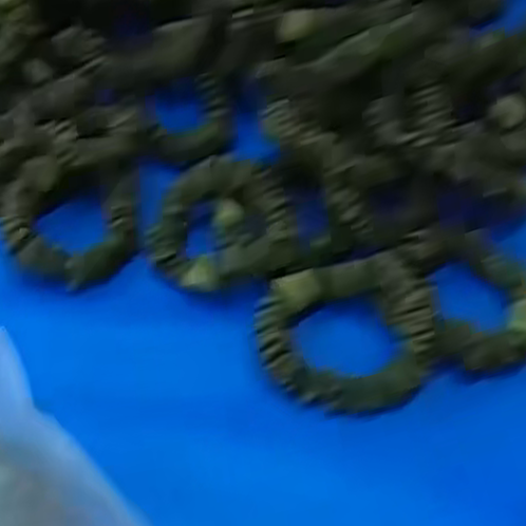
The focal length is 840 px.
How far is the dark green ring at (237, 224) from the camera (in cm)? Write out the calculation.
Endpoints: (150, 230), (296, 230)
Actual size: about 6.3 cm
Apparent size = 296 - 150 = 146 px
Distance from the camera = focal length * actual size / apparent size = 840 * 6.3 / 146 = 36.2 cm
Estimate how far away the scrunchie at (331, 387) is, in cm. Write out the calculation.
Endpoints: (256, 331), (436, 331)
Actual size: about 7.1 cm
Apparent size = 436 - 256 = 180 px
Distance from the camera = focal length * actual size / apparent size = 840 * 7.1 / 180 = 33.1 cm
